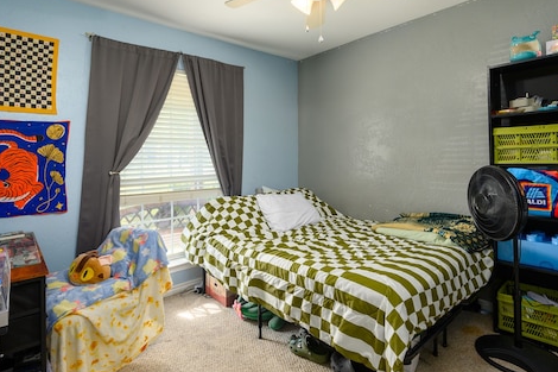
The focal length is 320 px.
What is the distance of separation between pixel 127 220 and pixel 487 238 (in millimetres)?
2975

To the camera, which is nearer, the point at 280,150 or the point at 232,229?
the point at 232,229

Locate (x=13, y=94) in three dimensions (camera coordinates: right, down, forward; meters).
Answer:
(-1.94, -0.67, 2.20)

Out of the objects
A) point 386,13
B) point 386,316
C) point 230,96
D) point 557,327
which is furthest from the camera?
point 230,96

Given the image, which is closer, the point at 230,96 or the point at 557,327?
the point at 557,327

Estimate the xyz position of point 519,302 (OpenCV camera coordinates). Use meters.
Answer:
(1.52, 0.73, 2.16)

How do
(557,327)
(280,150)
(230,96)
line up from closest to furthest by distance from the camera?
1. (557,327)
2. (230,96)
3. (280,150)

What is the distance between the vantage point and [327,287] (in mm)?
1849

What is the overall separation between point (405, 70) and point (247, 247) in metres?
2.33

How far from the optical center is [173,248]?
10.6 ft

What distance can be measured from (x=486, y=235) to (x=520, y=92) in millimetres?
1256

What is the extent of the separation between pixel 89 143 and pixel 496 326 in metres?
3.50

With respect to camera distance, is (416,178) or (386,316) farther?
(416,178)

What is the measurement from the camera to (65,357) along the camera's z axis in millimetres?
1738

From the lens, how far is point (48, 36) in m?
2.33

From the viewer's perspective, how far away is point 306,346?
2.21 meters

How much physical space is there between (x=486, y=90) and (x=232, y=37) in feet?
8.03

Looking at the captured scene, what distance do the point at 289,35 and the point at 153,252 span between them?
2.52 m

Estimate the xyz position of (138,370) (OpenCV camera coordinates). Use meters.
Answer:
(-0.91, 1.17, 2.05)

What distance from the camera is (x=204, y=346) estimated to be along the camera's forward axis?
233 cm

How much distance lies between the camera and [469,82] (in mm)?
2817

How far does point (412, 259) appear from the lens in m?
2.08

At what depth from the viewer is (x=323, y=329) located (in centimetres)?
185
